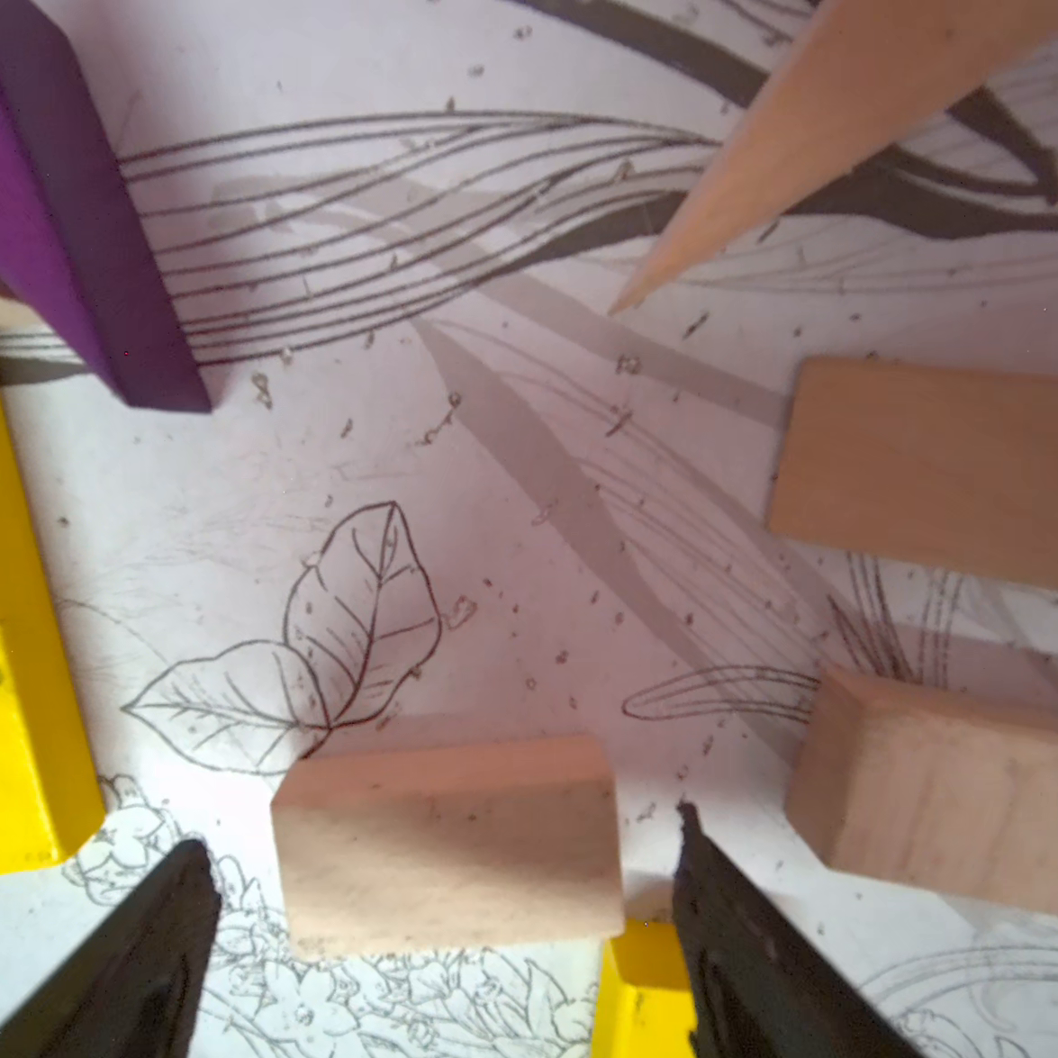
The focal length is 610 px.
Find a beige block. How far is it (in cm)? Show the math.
Pixel: (434, 849)
Endpoints: (279, 860), (617, 835)
Apparent size = √((617 - 279)² + (860 - 835)²) = 339 px
Physical size ≈ 5.9 cm
Distance from the camera = focal length · physical size / apparent size = 610 · 5.9 / 339 = 10.6 cm
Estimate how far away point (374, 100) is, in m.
0.10
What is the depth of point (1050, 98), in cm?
9.8
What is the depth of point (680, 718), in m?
0.12
